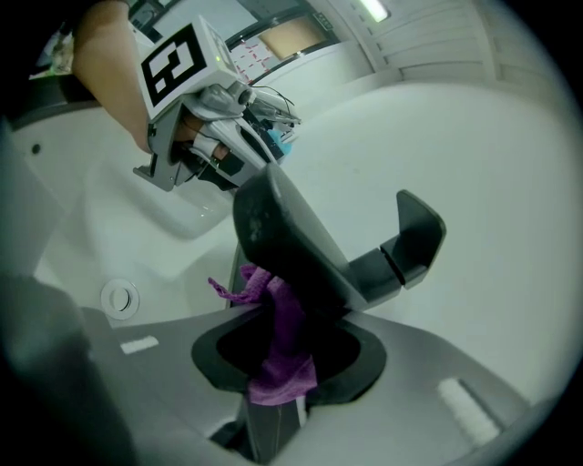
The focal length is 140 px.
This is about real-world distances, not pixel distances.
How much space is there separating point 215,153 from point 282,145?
87.7 cm

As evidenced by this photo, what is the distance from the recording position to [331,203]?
30.5 cm

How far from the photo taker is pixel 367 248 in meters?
0.193

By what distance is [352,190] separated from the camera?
0.943 feet

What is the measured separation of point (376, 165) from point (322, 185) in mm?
150

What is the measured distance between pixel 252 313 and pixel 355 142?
0.572 metres

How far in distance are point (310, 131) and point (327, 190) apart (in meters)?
0.906

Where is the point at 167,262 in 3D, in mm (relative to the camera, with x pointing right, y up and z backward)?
(-214, -51, -184)

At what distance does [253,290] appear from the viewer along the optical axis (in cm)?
10.3

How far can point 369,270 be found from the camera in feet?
0.347

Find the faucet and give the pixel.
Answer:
(282, 227)

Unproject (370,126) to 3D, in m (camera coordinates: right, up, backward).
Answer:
(0.329, 0.452, -0.450)

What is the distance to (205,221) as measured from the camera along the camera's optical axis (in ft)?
0.809

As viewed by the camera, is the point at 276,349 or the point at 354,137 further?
the point at 354,137

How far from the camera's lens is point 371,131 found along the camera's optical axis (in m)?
0.414

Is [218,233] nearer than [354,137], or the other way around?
[218,233]

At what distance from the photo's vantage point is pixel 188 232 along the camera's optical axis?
8.94 inches

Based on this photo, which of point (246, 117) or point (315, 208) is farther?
point (246, 117)

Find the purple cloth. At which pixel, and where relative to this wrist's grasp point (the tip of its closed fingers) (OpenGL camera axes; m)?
(290, 329), offset (0.005, -0.019, 0.017)
